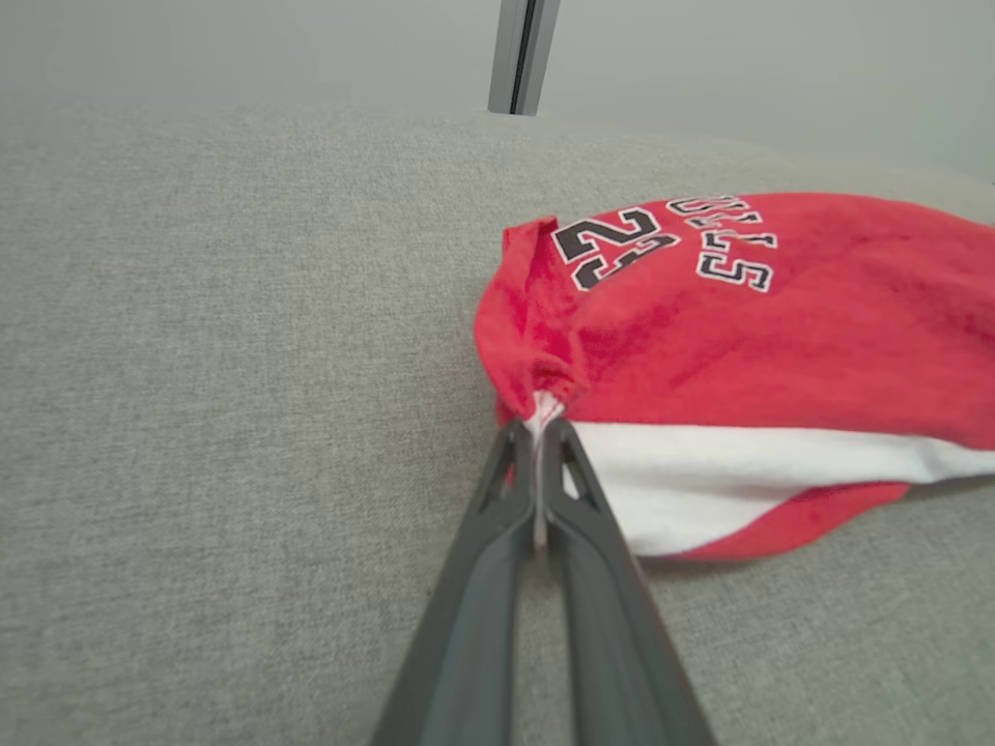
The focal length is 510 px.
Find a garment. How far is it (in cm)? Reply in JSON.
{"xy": [800, 353], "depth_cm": 14.6}
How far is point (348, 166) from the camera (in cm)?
23.7
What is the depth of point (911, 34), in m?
0.71
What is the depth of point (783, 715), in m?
0.12
